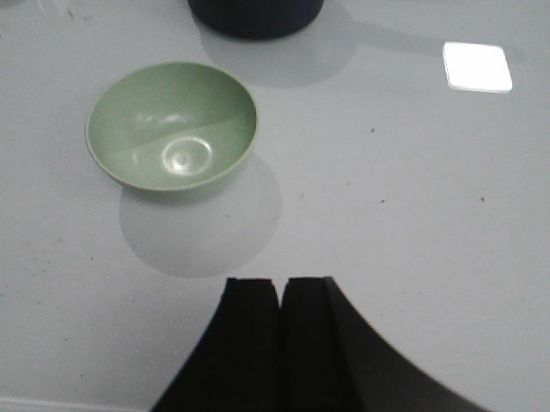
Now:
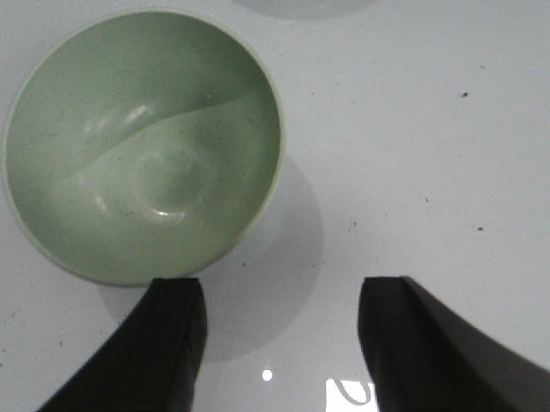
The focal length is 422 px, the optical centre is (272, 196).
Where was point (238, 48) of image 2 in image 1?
[235, 82]
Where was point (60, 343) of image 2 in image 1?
[94, 257]
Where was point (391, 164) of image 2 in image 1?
[326, 164]
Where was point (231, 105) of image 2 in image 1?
[227, 121]
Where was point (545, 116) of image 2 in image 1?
[421, 144]
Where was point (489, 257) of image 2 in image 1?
[387, 219]
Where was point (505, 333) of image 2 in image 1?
[398, 263]
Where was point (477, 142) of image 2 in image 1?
[380, 155]
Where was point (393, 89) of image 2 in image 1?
[328, 125]
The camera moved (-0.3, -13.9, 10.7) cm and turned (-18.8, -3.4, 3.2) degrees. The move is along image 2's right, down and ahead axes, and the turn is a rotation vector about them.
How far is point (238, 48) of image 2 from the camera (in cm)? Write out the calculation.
In image 1: (235, 82)
Lens distortion: small
With the camera's turn undone = (235, 82) rotated by (18.8, 3.4, -3.2) degrees = (245, -85)
Disparity in y = -85 - 48 = -133 px
Pixels from centre = -85 - 196 = -281 px
Depth = (focal length * move down - pixels from centre * move ahead) / disparity = (422 * (-13.9) - (-281) * 10.7) / (-133) = (-5865.8 - (-3006.7)) / (-133) = -2859.1 / (-133) = 21.5 cm
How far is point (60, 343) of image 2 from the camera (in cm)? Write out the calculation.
In image 1: (94, 257)
Lens distortion: small
With the camera's turn undone = (94, 257) rotated by (18.8, 3.4, -3.2) degrees = (122, 127)
Disparity in y = 127 - 343 = -216 px
Pixels from centre = 127 - 196 = -69 px
Depth = (focal length * move down - pixels from centre * move ahead) / disparity = (422 * (-13.9) - (-69) * 10.7) / (-216) = (-5865.8 - (-738.3)) / (-216) = -5127.5 / (-216) = 23.7 cm
